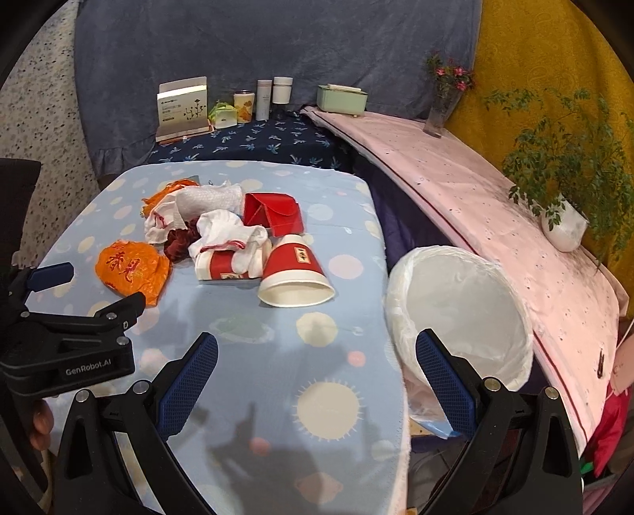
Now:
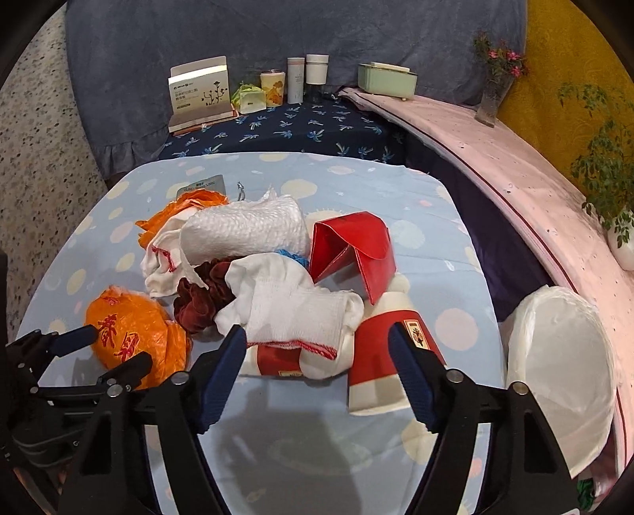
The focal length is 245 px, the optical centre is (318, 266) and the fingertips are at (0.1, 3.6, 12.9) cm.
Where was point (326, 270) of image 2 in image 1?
[252, 219]
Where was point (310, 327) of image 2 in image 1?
[235, 237]
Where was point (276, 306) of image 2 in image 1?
[221, 232]
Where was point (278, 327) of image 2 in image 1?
[220, 239]
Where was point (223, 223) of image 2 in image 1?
[198, 193]
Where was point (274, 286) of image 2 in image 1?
[222, 223]
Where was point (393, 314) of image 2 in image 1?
[289, 244]
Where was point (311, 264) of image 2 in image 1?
[244, 217]
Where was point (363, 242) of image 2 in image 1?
[273, 204]
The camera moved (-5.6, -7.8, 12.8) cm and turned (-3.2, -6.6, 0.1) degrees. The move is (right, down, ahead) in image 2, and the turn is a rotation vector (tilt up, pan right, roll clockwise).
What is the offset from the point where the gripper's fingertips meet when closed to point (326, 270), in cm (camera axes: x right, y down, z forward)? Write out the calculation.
Same point in image 1: (252, 219)
Lens distortion: small
Without the rotation = (252, 219) rotated by (3.2, 6.6, -0.1) degrees = (281, 206)
Disparity in y = 206 - 270 = -64 px
Pixels from centre = 206 - 266 = -60 px
Depth = (focal length * move down - pixels from centre * move ahead) / disparity = (245 * (-7.8) - (-60) * 12.8) / (-64) = (-1911 - (-768)) / (-64) = -1143 / (-64) = 17.9 cm
Right of the camera = (x - centre x) * depth / focal length = (326 - 318) * 17.9 / 245 = 0.6 cm
Down from the camera = (y - centre y) * depth / focal length = (270 - 266) * 17.9 / 245 = 0.3 cm
From the fingertips = (right, down, depth) - fingertips = (0.6, 0.3, 17.9) - (0.1, 3.6, 12.9) = (0.5, -3.3, 5.0) cm
Between the fingers? no
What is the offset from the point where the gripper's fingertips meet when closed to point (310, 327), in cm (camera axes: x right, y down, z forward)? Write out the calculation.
Same point in image 1: (235, 237)
Lens distortion: small
Without the rotation = (235, 237) rotated by (3.2, 6.6, -0.1) degrees = (265, 224)
Disparity in y = 224 - 327 = -103 px
Pixels from centre = 224 - 266 = -42 px
Depth = (focal length * move down - pixels from centre * move ahead) / disparity = (245 * (-7.8) - (-42) * 12.8) / (-103) = (-1911 - (-537.6)) / (-103) = -1373.4 / (-103) = 13.3 cm
Right of the camera = (x - centre x) * depth / focal length = (310 - 318) * 13.3 / 245 = -0.4 cm
Down from the camera = (y - centre y) * depth / focal length = (327 - 266) * 13.3 / 245 = 3.3 cm
From the fingertips = (right, down, depth) - fingertips = (-0.4, 3.3, 13.3) - (0.1, 3.6, 12.9) = (-0.5, -0.3, 0.4) cm
Between the fingers? yes
